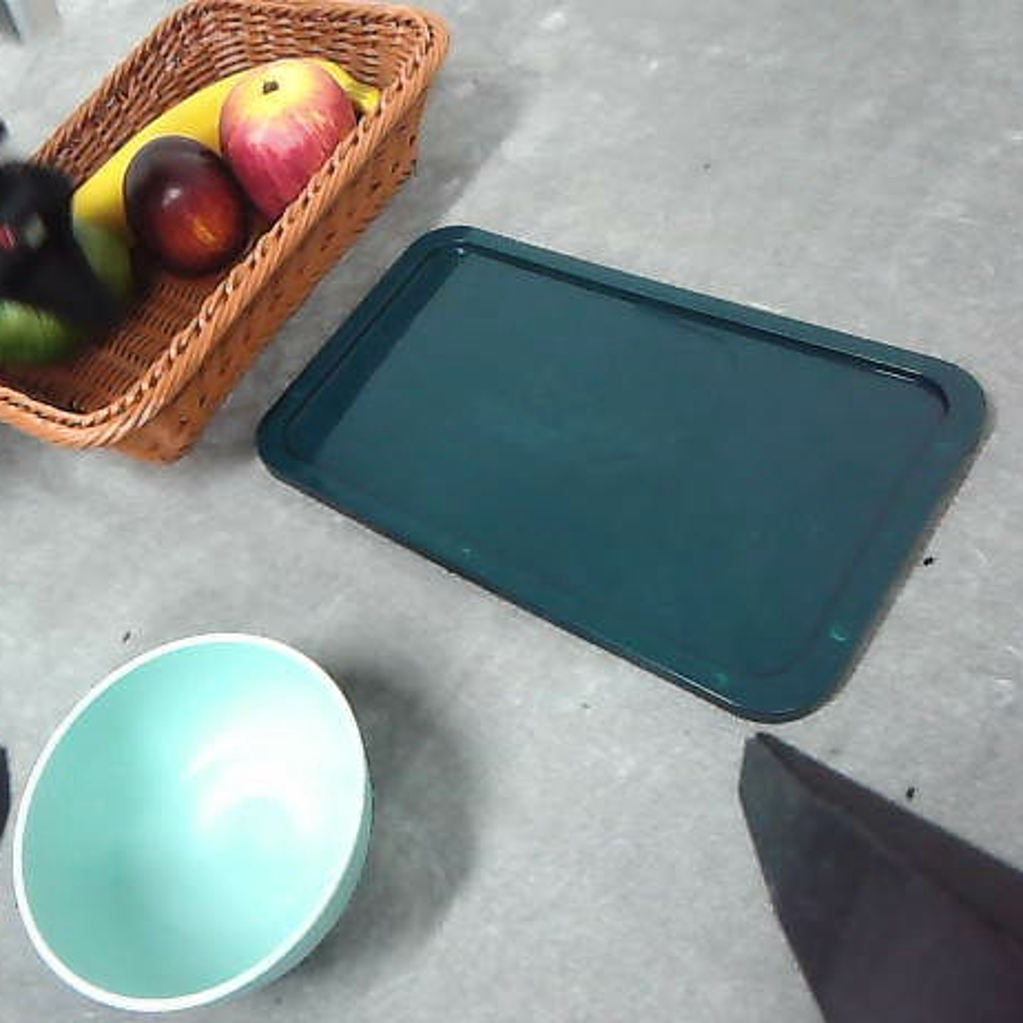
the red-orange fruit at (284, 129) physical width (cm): 7
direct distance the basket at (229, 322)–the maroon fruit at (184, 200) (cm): 9
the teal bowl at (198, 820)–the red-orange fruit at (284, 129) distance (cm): 32
